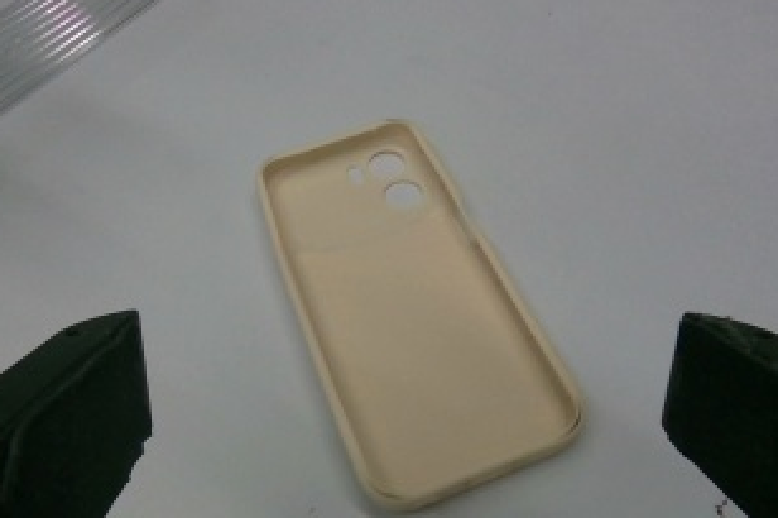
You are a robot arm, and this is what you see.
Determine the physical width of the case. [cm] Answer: 8.4 cm
